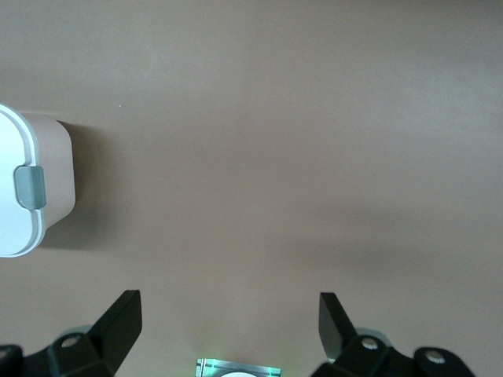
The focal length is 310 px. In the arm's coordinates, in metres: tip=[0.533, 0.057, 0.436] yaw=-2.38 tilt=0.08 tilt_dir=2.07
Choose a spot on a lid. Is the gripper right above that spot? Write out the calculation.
Lid: at (21, 174)
Where the gripper would land: (250, 176)
Error right in the image ≈ -0.321 m
Error up in the image ≈ 0.031 m
Image right, in the arm's axes = (cos(yaw), sin(yaw)) = (cos(-2.38), sin(-2.38)) = (-0.724, -0.690)
Image up, in the arm's axes = (-sin(yaw), cos(yaw)) = (0.690, -0.724)
Move = error right * image right + error up * image up = -0.321 * (-0.724, -0.690) + 0.031 * (0.690, -0.724) = (0.254, 0.199) m
Target = tip + move = (0.533, 0.057) + (0.254, 0.199) = (0.787, 0.256) m
Length of the move = sqrt(0.254^2 + 0.199^2) = 0.323 m
Lined up (within 0.02 m)? 0.323 >= 0.02, so no
